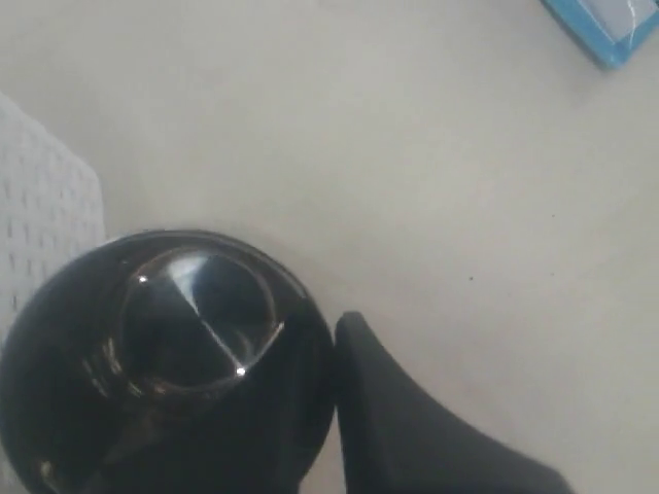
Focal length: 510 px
- point (421, 417) depth value (metres): 0.072
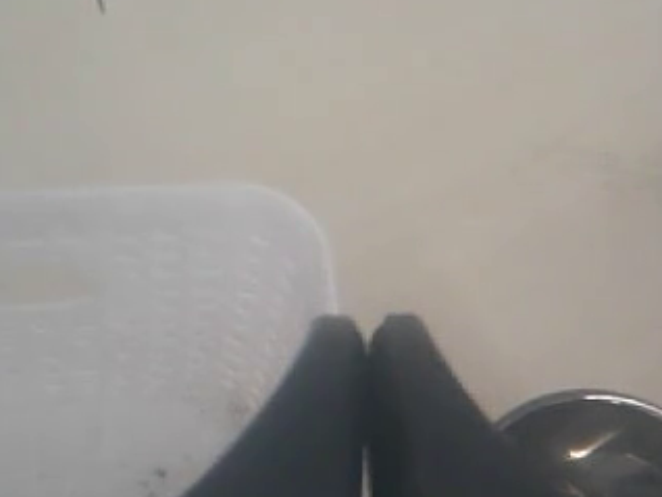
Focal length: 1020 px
- point (190, 344) depth value (metres): 0.258
